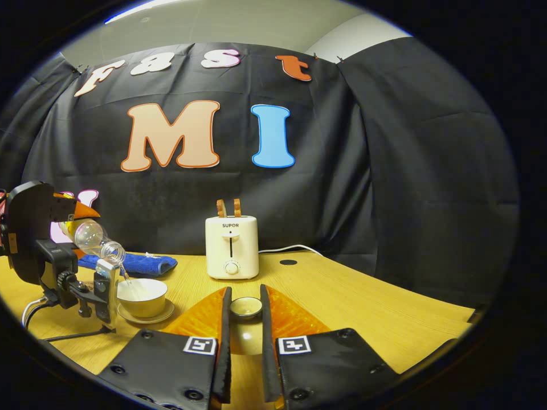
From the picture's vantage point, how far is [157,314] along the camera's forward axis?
0.185 m

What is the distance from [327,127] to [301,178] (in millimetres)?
303

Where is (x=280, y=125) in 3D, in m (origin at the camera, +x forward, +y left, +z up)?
(0.702, -0.036, 0.375)

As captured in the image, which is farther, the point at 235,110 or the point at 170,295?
the point at 235,110

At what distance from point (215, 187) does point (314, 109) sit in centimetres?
62.4

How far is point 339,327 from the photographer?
200mm

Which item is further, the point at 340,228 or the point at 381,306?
the point at 340,228

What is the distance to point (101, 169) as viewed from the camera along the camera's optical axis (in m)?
0.480

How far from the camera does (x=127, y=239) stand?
548 millimetres

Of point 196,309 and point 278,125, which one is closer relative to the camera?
point 196,309

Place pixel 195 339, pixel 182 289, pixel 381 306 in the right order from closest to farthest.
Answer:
pixel 195 339 < pixel 381 306 < pixel 182 289

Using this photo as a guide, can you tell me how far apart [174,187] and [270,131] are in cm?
45.3

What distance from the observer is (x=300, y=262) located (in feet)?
1.889

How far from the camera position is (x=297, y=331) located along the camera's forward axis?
0.258 ft

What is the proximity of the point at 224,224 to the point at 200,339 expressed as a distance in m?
0.359

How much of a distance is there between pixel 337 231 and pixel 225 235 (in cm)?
48.1

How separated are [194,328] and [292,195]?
2.083 feet

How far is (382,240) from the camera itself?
633mm

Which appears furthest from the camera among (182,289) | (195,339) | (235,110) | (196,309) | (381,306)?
(235,110)

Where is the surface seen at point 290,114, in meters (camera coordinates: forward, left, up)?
(0.724, -0.089, 0.452)

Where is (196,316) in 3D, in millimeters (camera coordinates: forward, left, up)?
(88, 45, -79)

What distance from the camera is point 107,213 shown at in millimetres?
507

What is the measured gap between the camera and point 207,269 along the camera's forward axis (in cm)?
41.8
